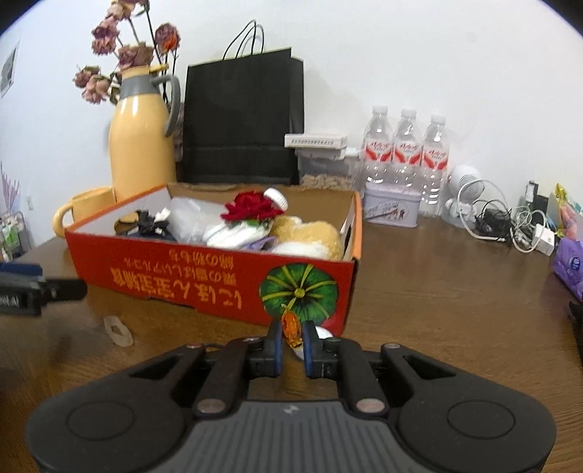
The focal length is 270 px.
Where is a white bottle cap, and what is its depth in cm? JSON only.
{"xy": [272, 194], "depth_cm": 27.3}
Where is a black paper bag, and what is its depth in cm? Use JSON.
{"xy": [241, 104], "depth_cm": 47.2}
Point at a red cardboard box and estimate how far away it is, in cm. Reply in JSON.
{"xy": [247, 286], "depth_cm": 20.7}
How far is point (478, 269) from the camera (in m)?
0.327
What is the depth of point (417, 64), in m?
0.430
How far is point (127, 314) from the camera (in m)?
0.226
